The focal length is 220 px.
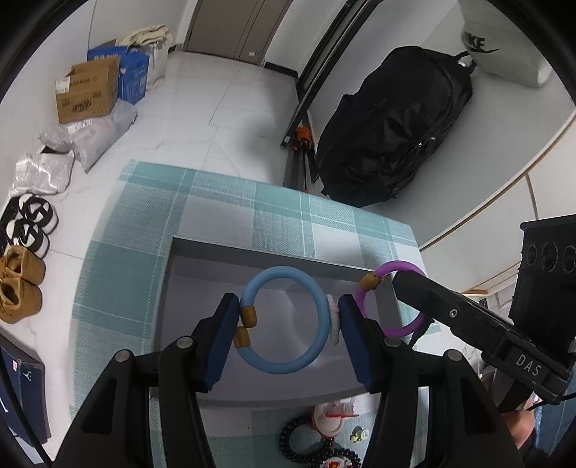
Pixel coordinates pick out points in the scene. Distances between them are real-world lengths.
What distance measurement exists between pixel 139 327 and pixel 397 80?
55.2cm

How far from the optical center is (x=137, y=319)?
138mm

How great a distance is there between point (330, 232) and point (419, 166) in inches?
12.19

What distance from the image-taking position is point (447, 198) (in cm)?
36.2

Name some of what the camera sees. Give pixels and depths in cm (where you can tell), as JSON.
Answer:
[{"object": "black beaded bracelet", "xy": [286, 436]}, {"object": "checked tabletop", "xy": [223, 202], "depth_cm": 22.8}, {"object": "black backpack", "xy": [396, 122], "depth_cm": 33.2}, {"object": "grey box", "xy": [259, 255], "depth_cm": 14.8}, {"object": "blue bangle", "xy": [284, 320]}, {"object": "purple bangle", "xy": [391, 299]}]

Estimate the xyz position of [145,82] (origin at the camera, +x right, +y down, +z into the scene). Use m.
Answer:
(-0.779, -0.895, 0.777)

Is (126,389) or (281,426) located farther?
(281,426)

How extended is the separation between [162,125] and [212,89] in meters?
0.577

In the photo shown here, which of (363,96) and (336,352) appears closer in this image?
(336,352)

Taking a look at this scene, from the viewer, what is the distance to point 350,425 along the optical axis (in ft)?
0.511

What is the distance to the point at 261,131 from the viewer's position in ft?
3.497

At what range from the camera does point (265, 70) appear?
1.678m

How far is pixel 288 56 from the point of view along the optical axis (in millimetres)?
1623

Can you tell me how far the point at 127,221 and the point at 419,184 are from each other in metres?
0.544

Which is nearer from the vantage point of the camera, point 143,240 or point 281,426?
point 281,426

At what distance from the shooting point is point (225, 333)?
9.2cm

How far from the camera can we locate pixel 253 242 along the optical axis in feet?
0.721

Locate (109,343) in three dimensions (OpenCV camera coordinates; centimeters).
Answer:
(-13.6, 7.5, 11.7)
